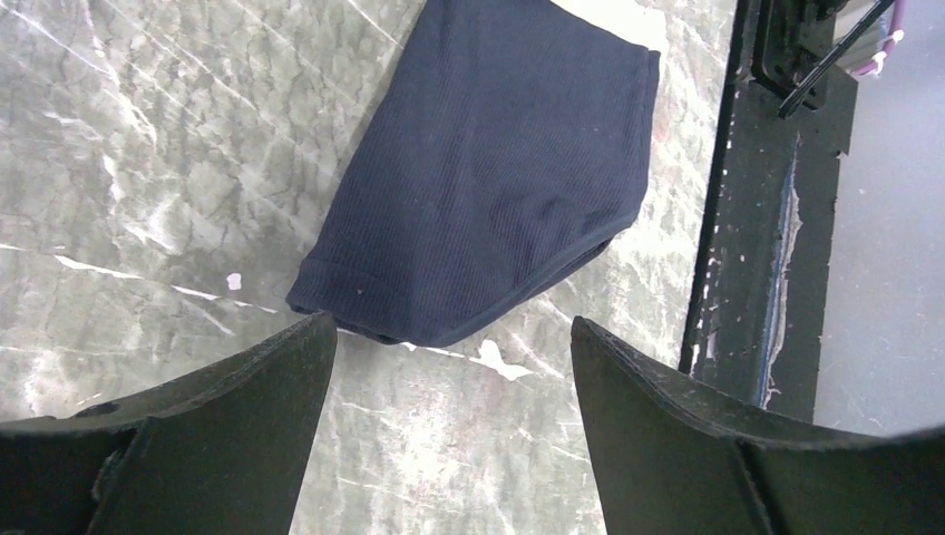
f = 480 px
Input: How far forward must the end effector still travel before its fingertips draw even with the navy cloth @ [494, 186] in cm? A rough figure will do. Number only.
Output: 10
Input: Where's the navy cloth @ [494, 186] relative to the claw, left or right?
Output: right
